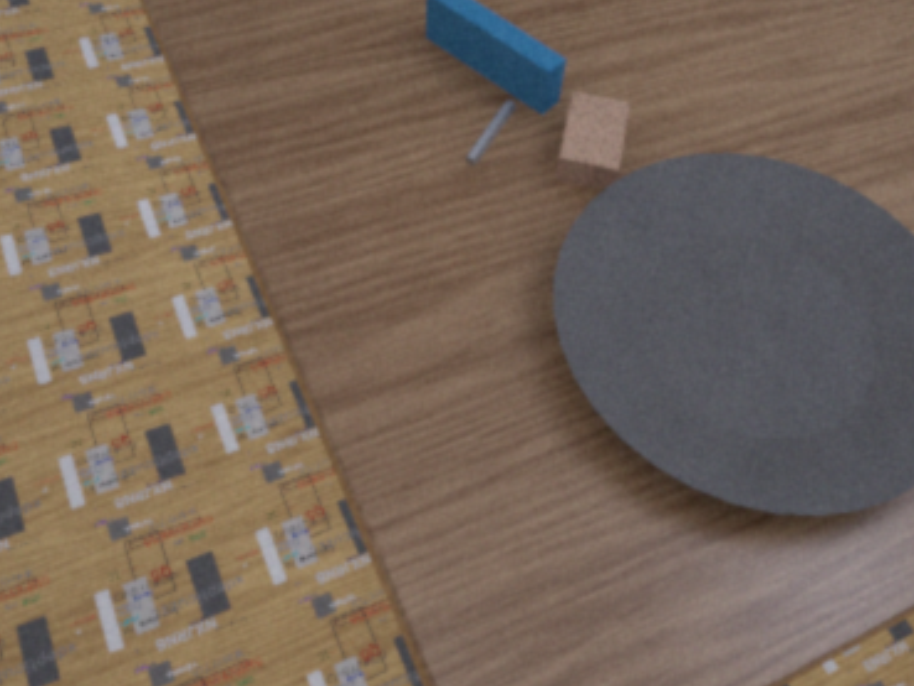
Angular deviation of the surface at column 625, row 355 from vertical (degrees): 70
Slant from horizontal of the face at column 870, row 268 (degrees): 21
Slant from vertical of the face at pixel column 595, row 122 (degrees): 90
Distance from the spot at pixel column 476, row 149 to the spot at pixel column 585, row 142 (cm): 6.2
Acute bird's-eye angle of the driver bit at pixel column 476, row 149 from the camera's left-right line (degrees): 63
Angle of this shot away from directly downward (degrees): 33
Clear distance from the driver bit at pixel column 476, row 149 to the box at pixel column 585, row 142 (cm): 3.1
